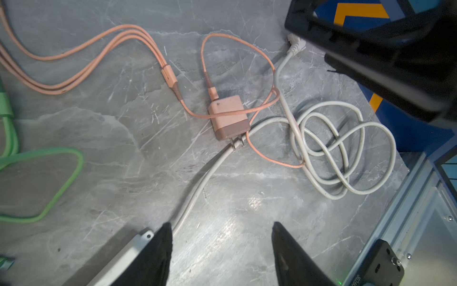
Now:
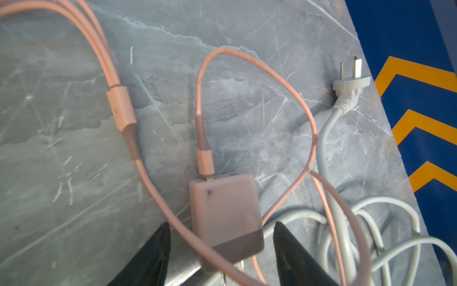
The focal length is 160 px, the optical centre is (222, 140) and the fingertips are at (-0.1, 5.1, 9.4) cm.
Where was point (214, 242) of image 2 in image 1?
[224, 125]
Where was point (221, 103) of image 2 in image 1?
[216, 65]
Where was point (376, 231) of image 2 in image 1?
[332, 126]
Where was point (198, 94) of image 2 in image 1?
[203, 61]
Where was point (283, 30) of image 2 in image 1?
[246, 10]
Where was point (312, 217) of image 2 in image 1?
[282, 121]
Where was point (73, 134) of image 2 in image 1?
[151, 93]
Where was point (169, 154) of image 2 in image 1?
[195, 96]
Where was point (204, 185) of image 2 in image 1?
[214, 101]
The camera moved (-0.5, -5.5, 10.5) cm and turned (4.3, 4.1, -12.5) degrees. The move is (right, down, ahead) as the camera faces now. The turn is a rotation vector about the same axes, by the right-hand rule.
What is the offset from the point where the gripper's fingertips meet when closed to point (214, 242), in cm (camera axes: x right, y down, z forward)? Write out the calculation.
Same point in image 1: (224, 125)
Lens distortion: small, but non-square pixels can throw off triangulation
Depth ≈ 8.9 cm
Right of the camera ≈ -0.5 cm
Down from the camera ≈ 5.3 cm
From the fingertips = (right, down, depth) - fingertips = (-0.5, 5.3, 8.9) - (-0.1, 5.1, 9.4) = (-0.4, 0.2, -0.5) cm
Would the fingertips close on that exact spot? yes
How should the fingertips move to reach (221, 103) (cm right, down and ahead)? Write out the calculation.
Same point in image 1: (216, 65)
Lens distortion: small, but non-square pixels can throw off triangulation
Depth ≈ 12.8 cm
Right of the camera ≈ -0.1 cm
Down from the camera ≈ -2.7 cm
From the fingertips = (right, down, depth) - fingertips = (-0.1, -2.7, 12.8) - (-0.1, 5.1, 9.4) = (0.0, -7.8, 3.4) cm
Would the fingertips close on that exact spot? no
